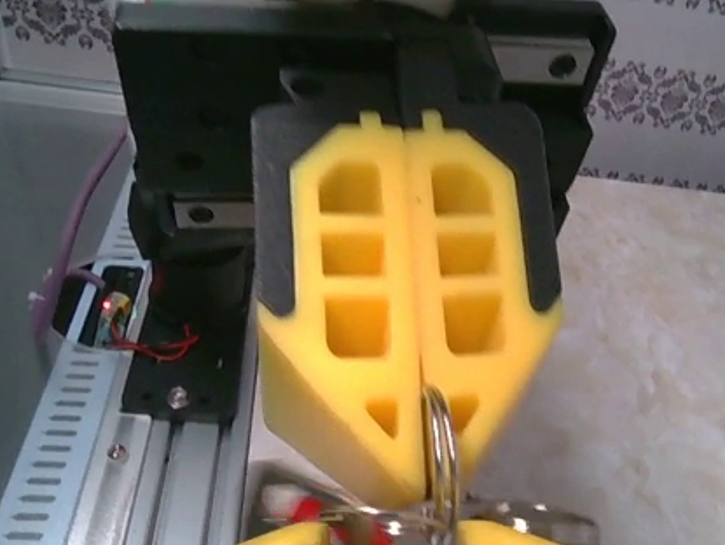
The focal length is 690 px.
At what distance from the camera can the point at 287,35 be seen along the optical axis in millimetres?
128

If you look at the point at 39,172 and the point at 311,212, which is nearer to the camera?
the point at 311,212

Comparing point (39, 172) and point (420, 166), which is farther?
point (39, 172)

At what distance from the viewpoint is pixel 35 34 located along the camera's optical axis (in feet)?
2.257

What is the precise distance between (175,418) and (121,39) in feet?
1.124

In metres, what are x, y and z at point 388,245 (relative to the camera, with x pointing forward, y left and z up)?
(0.112, -0.004, 0.004)

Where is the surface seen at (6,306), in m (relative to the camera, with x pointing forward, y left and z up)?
(0.480, 0.245, -0.024)

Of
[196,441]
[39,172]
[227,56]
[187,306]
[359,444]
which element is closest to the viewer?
[359,444]

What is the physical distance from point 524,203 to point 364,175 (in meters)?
0.028

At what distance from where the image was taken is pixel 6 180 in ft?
1.908

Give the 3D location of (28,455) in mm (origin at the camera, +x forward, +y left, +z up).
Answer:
(400, 193, -106)

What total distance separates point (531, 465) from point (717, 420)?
6.47 inches

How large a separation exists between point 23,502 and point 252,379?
0.500 feet

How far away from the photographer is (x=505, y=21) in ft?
0.468

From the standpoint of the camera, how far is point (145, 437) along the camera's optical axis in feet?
1.378

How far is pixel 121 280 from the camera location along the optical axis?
0.518 metres

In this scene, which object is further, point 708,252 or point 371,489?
point 708,252

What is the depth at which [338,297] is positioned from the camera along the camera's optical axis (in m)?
0.109

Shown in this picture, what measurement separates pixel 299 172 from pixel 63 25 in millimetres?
669

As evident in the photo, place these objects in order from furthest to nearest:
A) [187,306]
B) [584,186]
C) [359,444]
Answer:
[584,186] > [187,306] > [359,444]

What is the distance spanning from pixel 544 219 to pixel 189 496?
33.7 cm

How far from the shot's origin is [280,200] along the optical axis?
11.4cm

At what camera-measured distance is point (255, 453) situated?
0.423m
